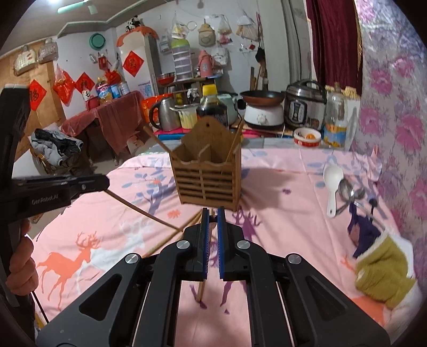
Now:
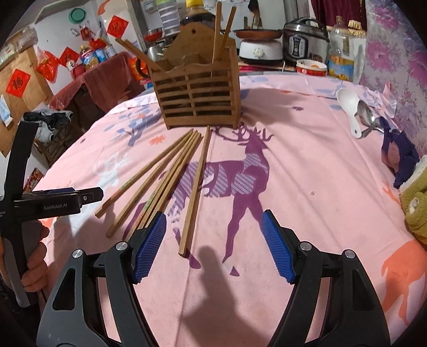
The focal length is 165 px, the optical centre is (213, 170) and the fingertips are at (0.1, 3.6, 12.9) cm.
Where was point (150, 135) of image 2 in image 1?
[167, 207]
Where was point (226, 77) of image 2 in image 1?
[231, 176]
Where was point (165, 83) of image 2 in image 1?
[182, 171]
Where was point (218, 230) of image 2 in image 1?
[218, 288]
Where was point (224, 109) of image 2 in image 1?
[227, 198]
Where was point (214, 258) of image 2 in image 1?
[215, 304]
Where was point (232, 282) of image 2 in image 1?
[225, 317]
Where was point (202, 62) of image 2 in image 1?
[214, 159]
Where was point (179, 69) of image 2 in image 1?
[195, 164]
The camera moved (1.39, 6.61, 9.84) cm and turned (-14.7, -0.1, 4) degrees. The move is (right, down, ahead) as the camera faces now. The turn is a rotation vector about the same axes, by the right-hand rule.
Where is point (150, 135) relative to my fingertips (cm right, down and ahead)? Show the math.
Match in image 1: (167, 207)
Lens distortion: too large to triangulate
Depth by eye: about 30.1 cm
Right of the camera: about -12.5 cm
Down from the camera: about -6.8 cm
Offset = (right, down, depth) - fingertips = (-12.5, -6.8, 30.1) - (0.1, 3.6, 12.9) = (-12.6, -10.4, 17.2) cm
Would the fingertips close on that exact spot? no
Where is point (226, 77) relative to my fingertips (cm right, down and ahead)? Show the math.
Match in image 1: (231, 176)
Lens distortion: too large to triangulate
Depth by eye: about 21.7 cm
Right of the camera: about 1.9 cm
Down from the camera: about -14.0 cm
Offset = (right, down, depth) - fingertips = (1.9, -14.0, 21.7) - (0.1, 3.6, 12.9) = (1.8, -17.6, 8.8) cm
Would the fingertips close on that exact spot? no
